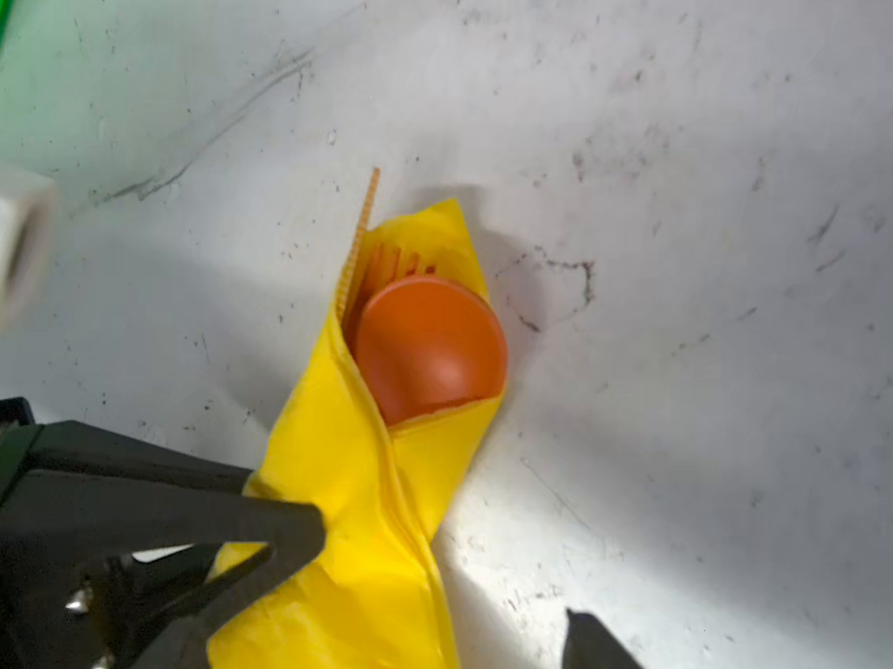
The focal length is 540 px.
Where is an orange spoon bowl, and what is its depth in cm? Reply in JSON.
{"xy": [428, 347], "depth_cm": 14.1}
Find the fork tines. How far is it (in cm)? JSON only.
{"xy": [374, 262], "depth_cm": 14.6}
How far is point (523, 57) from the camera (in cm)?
14.7
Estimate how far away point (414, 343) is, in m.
0.141
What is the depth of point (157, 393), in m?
0.219
